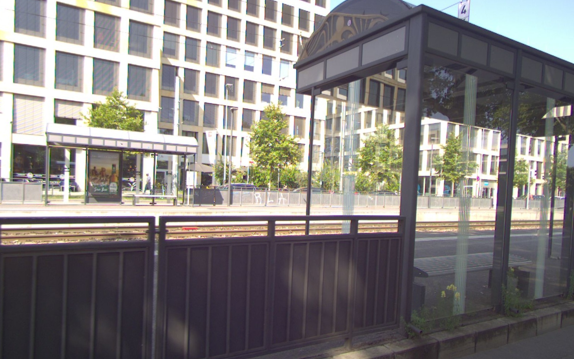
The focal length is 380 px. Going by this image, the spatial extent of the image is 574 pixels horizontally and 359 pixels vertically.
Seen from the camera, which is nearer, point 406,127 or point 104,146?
point 406,127

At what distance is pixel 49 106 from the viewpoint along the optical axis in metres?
29.2

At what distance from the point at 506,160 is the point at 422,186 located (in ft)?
36.8

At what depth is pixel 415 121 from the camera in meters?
3.06

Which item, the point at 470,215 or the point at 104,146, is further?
the point at 470,215

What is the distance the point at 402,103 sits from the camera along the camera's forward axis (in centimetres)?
313

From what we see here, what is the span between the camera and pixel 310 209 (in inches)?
623

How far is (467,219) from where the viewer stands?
20.4m

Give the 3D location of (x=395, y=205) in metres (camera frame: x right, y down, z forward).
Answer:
(0.86, 0.20, 3.04)

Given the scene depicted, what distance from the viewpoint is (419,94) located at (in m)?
3.03

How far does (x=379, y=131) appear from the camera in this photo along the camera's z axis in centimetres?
3945

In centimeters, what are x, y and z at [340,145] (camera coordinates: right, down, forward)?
(54, -33, 386)

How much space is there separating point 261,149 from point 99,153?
17.9 m

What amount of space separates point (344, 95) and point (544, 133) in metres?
5.63

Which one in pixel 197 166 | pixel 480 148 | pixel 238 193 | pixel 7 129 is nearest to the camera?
pixel 238 193

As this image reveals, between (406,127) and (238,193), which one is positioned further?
(238,193)

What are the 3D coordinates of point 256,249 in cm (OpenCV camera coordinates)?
(-49, 108, 599)

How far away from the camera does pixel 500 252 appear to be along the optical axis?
7398 millimetres

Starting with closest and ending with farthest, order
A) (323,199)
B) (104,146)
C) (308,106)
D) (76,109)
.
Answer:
(308,106) < (104,146) < (323,199) < (76,109)

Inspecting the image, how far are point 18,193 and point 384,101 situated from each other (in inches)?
565

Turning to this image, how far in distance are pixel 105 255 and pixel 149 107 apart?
30995 mm

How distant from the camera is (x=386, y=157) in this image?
3837 centimetres

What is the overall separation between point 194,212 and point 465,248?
344 inches
